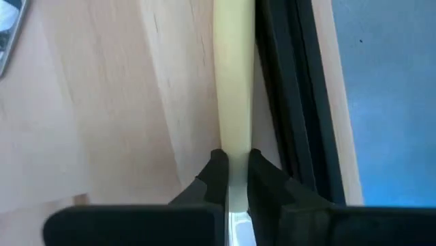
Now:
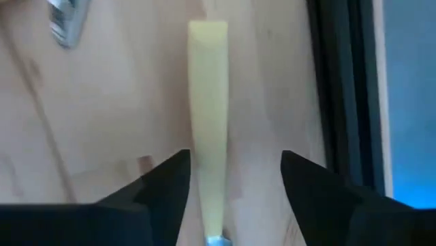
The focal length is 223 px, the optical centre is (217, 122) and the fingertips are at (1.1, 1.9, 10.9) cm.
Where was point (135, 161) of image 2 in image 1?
[70, 199]
